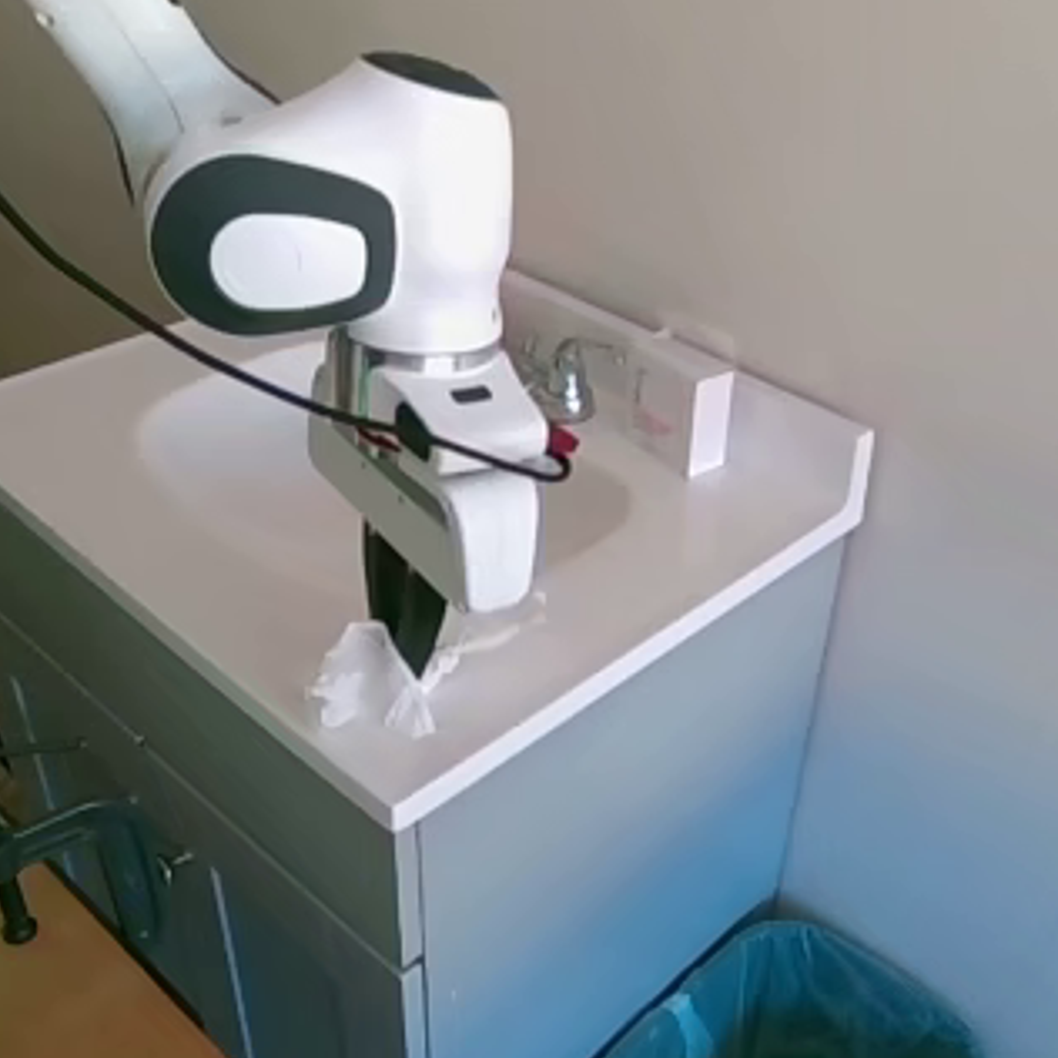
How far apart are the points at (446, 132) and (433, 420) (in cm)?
13.4
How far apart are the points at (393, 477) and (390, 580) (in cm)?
8.6
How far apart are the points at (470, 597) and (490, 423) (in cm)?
8.9
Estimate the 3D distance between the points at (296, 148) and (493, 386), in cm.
15.0
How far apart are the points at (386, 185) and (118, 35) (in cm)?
15.8
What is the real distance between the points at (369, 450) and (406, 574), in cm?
7.2
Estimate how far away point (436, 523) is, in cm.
67.7
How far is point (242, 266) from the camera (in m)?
0.584
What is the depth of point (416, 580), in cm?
72.5
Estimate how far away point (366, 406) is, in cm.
66.6
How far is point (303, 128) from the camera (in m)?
0.589
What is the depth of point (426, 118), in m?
0.595
